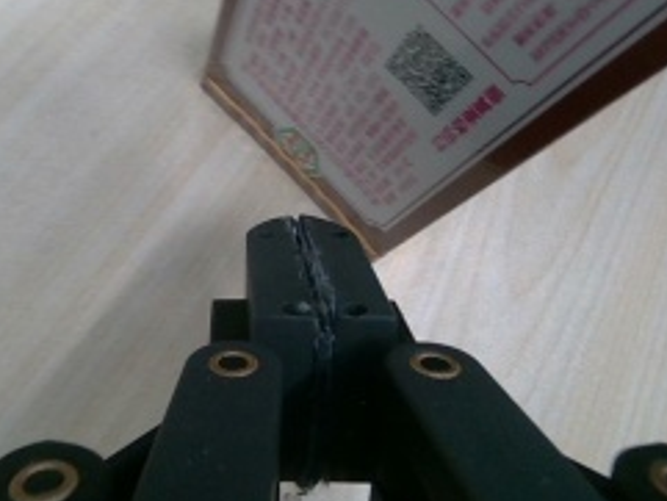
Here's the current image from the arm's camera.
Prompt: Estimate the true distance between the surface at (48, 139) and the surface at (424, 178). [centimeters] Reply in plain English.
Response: About 8.0 centimetres, straight-line.

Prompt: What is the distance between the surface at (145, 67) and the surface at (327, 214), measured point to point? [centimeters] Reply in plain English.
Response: Estimated: 5.6 centimetres.

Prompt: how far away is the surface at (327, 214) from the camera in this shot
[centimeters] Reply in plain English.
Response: Somewhere near 14.3 centimetres.

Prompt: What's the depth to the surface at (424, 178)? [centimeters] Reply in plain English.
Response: About 11.5 centimetres from the camera.

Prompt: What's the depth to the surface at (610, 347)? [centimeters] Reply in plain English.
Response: Close to 16.1 centimetres.

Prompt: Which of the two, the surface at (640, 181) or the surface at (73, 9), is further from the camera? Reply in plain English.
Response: The surface at (640, 181) sits farther back.

